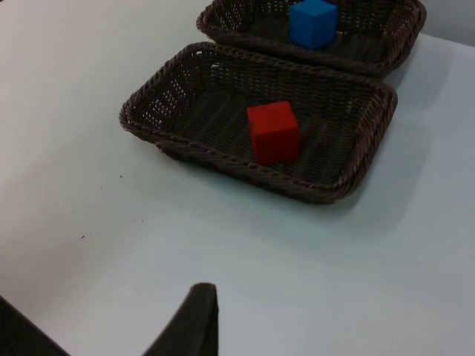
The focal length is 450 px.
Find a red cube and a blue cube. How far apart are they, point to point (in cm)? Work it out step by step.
Red cube: at (272, 122), depth ≈ 50.2 cm
Blue cube: at (312, 18), depth ≈ 63.3 cm
Gap in the image plane ≈ 17.6 cm
Depth gap = 63.3 - 50.2 = 13.1 cm
Total distance = √(gap in the image plane² + depth gap²) = √(17.6² + 13.1²) = 21.9 cm
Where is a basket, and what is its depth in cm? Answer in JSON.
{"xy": [188, 110], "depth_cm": 60.5}
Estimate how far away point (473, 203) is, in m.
0.49
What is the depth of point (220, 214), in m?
0.50
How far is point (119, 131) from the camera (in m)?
0.61
